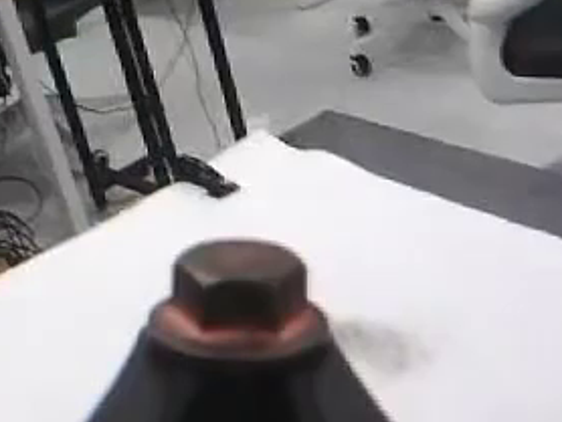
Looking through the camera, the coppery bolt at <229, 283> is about 0.104 m away.
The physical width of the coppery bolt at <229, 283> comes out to 0.014 m.
